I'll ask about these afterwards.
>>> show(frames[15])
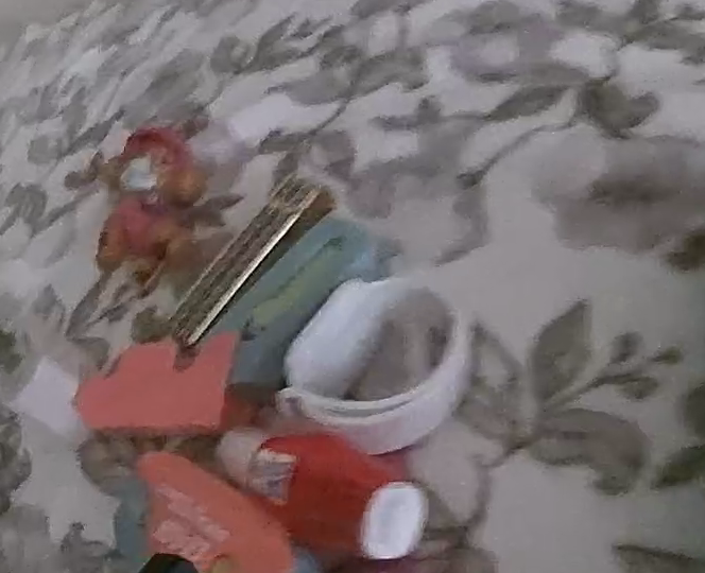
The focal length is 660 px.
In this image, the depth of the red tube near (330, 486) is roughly 6.3 inches.
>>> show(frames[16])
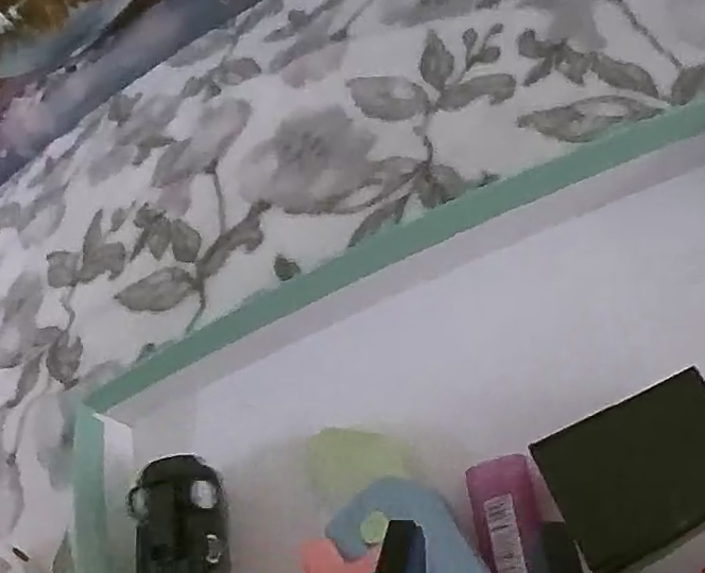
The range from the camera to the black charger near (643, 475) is 5.7 inches.
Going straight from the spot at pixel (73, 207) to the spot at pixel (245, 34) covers 6.1 inches.
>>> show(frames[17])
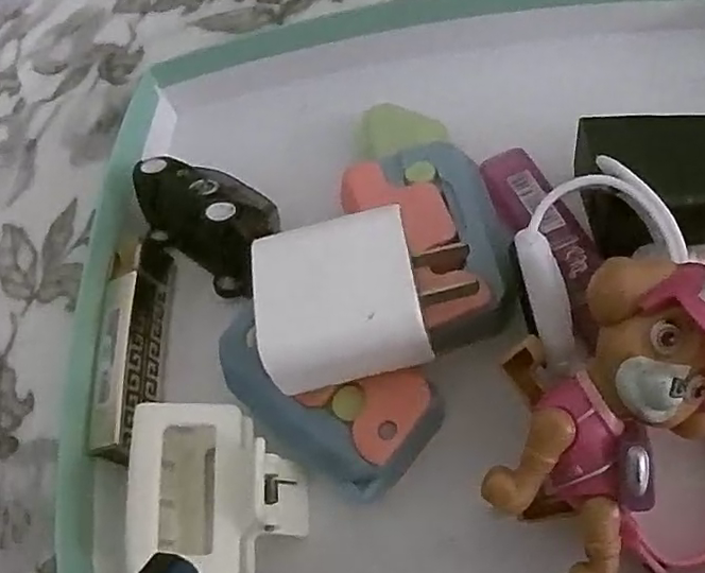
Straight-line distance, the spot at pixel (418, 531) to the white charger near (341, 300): 2.8 inches.
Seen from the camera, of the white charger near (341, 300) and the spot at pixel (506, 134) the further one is the spot at pixel (506, 134).
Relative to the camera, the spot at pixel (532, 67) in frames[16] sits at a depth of 10.7 inches.
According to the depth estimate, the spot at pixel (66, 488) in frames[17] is 7.5 inches from the camera.
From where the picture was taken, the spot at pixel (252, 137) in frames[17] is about 10.8 inches away.
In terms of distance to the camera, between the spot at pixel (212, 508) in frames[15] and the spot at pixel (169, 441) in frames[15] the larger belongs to the spot at pixel (169, 441) in frames[15].
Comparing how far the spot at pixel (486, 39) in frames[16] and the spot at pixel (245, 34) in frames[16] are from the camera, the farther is the spot at pixel (245, 34) in frames[16].
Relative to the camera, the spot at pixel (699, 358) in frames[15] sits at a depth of 6.8 inches.
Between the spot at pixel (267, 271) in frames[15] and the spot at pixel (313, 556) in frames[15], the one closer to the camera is the spot at pixel (313, 556) in frames[15].
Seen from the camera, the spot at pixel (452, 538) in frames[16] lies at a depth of 6.6 inches.
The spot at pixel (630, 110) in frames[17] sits 9.1 inches from the camera.
